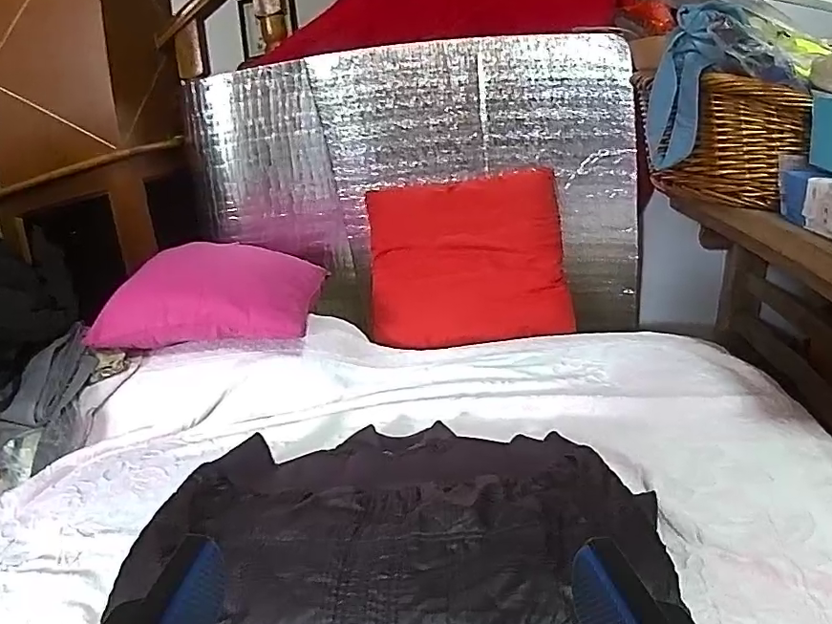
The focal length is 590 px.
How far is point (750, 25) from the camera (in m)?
0.630
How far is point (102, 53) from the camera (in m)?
0.972
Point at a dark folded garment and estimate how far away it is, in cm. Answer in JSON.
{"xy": [402, 560], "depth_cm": 48.2}
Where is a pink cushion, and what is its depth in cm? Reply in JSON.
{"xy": [209, 309], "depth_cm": 92.2}
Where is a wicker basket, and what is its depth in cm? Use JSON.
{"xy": [726, 131], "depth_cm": 73.8}
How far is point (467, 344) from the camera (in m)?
1.081
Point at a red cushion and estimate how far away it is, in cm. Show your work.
Position in the image: (469, 254)
Opposite edges: (371, 271), (562, 249)
Span in pixels = √((562 - 371)² + (271 - 249)²) = 192 px
Real span ≈ 39.5 cm
Distance from the camera = focal length · real span / span in pixels = 590 · 39.5 / 192 = 121.4 cm
